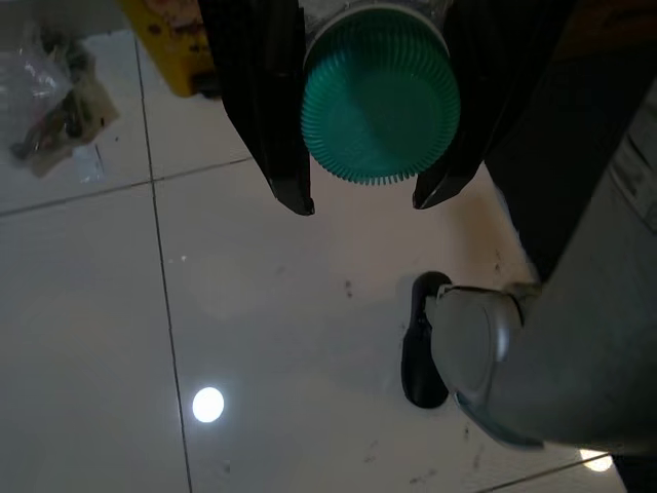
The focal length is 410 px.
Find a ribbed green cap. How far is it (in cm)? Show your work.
Pixel: (377, 95)
Endpoints: (303, 92), (459, 92)
Size in the image = 459 - 303 = 156 px
True size ≈ 2.7 cm
Distance = focal length × true size / size in the image = 410 × 2.7 / 156 = 7.1 cm
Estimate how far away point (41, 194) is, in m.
0.659
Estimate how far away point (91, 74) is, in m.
0.714
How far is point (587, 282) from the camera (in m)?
0.170
